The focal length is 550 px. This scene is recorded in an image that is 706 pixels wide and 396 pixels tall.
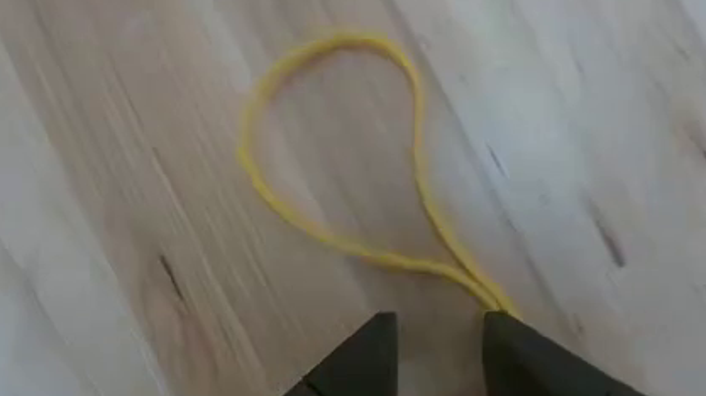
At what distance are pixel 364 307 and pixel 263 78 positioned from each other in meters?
0.05

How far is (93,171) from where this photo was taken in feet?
0.39

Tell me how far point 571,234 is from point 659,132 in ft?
0.09

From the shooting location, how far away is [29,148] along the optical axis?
11.9 centimetres

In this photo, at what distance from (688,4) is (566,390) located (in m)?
0.09

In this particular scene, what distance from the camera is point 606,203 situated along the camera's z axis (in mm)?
109

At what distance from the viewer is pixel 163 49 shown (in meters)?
0.12

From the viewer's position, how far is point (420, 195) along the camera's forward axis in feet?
0.37

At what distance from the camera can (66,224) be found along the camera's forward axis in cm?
11.6

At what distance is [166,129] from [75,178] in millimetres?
21

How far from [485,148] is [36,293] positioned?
0.10m

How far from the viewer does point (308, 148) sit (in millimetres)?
115

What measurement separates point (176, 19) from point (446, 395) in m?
0.10

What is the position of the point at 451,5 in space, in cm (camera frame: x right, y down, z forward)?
(2.1, -4.0, 11.6)

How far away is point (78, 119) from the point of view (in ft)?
0.39

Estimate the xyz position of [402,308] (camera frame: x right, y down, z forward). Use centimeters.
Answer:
(1.0, 2.2, 11.0)

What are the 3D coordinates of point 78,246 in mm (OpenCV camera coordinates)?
(-56, 10, 116)

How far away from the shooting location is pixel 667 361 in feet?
0.34
